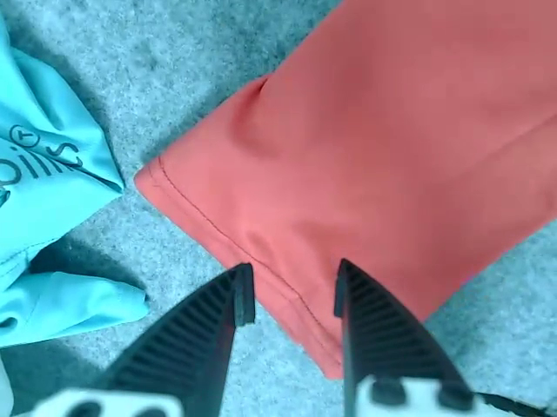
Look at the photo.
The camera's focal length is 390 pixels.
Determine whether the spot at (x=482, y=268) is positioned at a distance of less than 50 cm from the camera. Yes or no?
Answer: yes
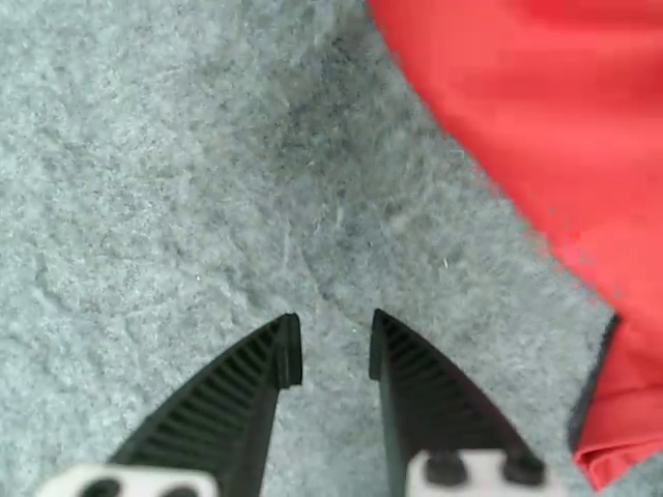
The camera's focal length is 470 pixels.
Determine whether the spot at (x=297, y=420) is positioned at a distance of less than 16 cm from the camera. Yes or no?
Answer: no
